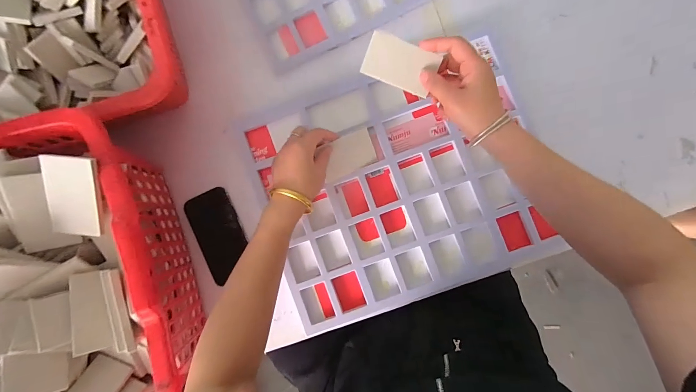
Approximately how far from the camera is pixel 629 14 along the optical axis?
1.632ft

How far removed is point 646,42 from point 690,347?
1.497 feet

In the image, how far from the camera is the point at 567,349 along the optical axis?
3.688ft

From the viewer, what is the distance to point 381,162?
1.595ft

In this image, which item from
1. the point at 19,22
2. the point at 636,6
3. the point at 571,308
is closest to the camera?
the point at 19,22

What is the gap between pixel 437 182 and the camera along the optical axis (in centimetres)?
47.6

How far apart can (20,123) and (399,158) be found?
48.1 cm

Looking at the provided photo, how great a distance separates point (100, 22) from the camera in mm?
411

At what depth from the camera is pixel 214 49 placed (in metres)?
0.558

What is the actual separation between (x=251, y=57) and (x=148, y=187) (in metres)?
0.276

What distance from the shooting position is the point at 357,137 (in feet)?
1.559

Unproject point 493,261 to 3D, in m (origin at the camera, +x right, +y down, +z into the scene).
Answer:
(0.217, 0.098, 0.471)

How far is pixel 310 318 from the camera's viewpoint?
480 millimetres

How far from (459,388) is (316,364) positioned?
0.251m

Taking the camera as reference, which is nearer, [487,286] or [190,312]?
[190,312]

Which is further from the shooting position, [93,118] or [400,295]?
[400,295]

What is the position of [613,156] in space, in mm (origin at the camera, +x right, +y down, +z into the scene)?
(430, -64, 513)

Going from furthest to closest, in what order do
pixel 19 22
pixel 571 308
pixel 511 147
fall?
1. pixel 571 308
2. pixel 19 22
3. pixel 511 147

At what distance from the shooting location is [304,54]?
1.669ft

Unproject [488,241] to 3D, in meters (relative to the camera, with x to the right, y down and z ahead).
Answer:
(0.209, 0.068, 0.470)

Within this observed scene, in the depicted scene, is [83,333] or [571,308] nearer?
[83,333]

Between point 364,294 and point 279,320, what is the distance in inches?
5.66

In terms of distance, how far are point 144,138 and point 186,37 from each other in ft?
0.625
